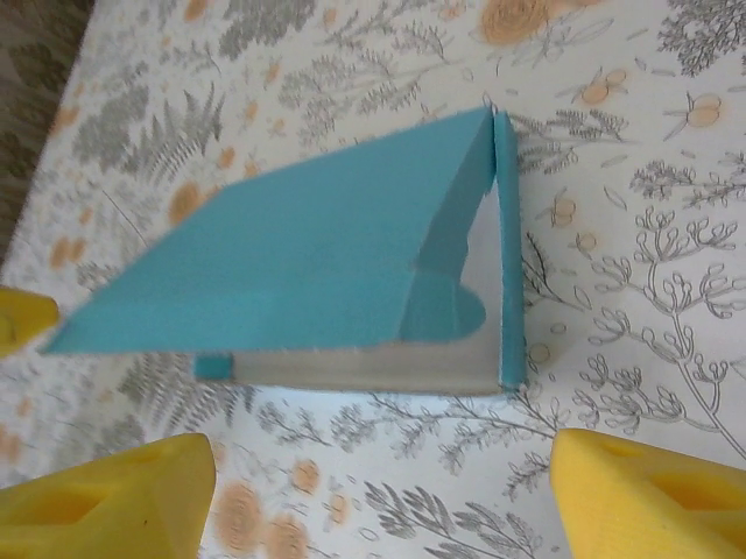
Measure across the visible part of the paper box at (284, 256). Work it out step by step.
Real span ≈ 19.7 cm
Endpoints: (139, 260), (519, 250)
Span in pixels = √((519 − 139)² + (260 − 250)²) = 380 px
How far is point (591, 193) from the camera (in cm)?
21.0
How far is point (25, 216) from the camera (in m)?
0.580
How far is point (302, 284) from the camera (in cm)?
14.7
